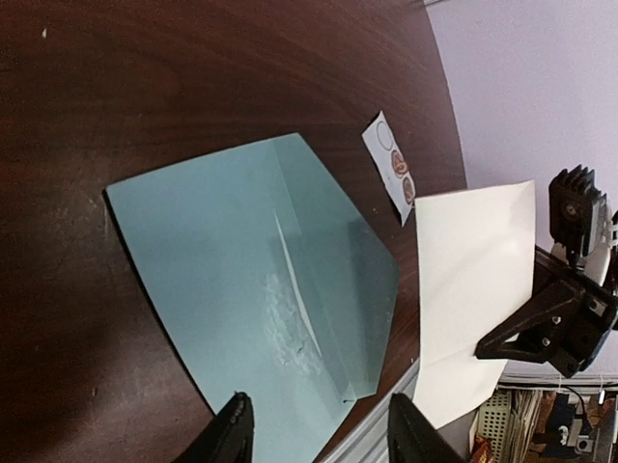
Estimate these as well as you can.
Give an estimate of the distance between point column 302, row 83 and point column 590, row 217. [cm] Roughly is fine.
22
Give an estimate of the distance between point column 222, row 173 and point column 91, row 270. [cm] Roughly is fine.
9
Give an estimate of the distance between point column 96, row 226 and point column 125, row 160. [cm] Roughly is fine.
3
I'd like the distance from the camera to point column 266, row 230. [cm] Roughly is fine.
19
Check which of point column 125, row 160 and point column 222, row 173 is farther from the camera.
point column 222, row 173
